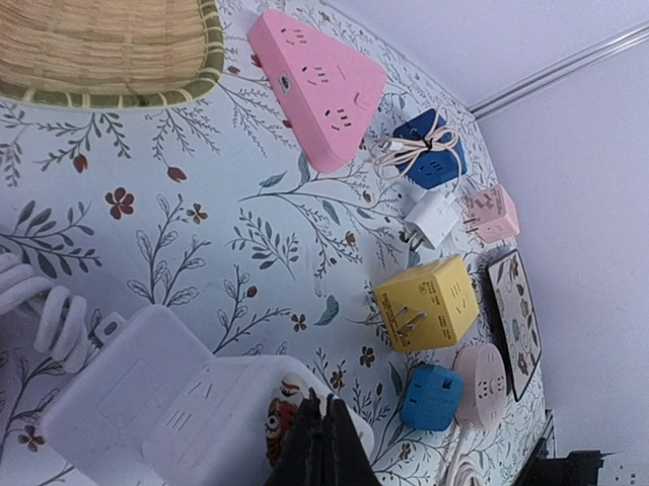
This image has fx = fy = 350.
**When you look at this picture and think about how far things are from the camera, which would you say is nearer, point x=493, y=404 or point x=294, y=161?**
Point x=294, y=161

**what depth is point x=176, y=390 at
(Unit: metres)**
0.123m

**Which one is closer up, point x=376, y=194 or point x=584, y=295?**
Point x=376, y=194

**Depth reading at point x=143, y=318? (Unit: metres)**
0.126m

